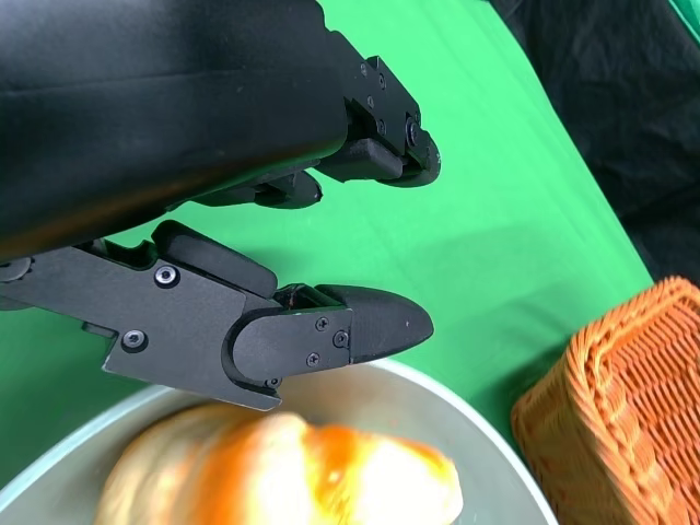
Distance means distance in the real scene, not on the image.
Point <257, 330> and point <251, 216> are 168 millimetres apart.
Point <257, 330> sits 96 millimetres from the camera.
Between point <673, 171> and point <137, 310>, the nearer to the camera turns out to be point <137, 310>.
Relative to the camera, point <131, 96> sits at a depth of 61 millimetres.
